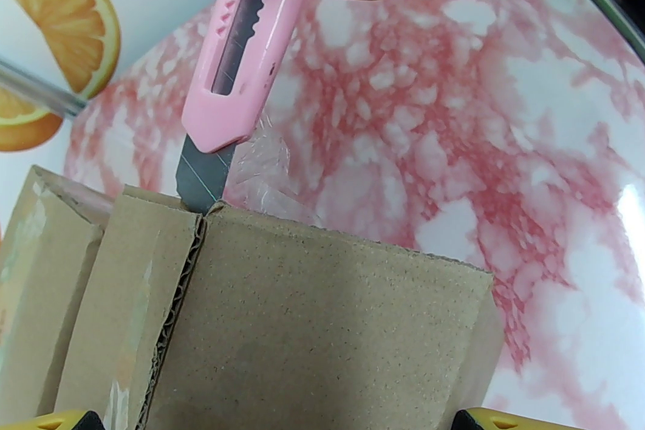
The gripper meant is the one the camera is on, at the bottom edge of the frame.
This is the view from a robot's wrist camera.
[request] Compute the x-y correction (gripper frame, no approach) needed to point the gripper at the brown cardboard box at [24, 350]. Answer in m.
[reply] 0.110 left; 0.037 down
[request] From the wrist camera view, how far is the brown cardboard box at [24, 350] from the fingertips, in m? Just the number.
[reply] 0.131
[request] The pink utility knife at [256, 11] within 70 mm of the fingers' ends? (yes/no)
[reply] No
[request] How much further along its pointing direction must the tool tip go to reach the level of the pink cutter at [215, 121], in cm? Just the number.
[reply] 5.0
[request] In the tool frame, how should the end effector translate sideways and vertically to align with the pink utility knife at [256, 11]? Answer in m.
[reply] 0.003 right; 0.092 up
